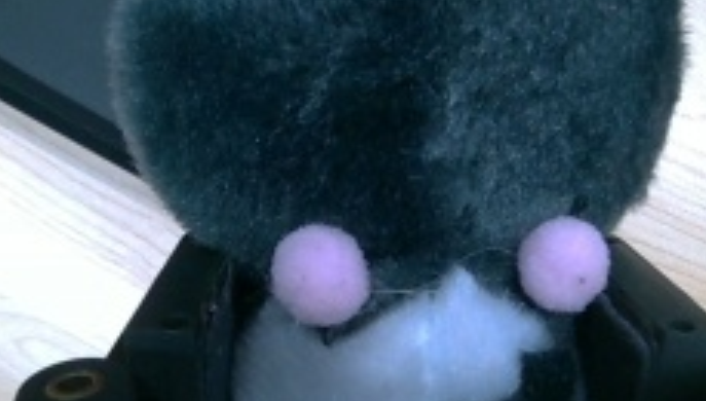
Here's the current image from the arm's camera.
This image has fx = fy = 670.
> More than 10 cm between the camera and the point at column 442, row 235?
no
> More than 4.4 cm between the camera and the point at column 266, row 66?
yes
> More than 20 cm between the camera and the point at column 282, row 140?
no
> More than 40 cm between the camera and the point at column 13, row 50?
no
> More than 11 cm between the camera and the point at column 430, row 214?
no
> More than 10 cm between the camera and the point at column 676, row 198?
yes
